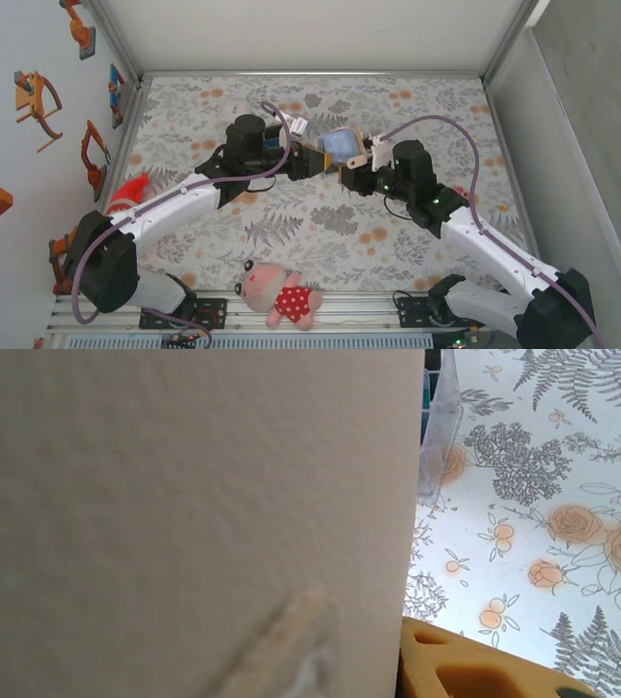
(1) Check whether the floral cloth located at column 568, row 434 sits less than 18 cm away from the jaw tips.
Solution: No
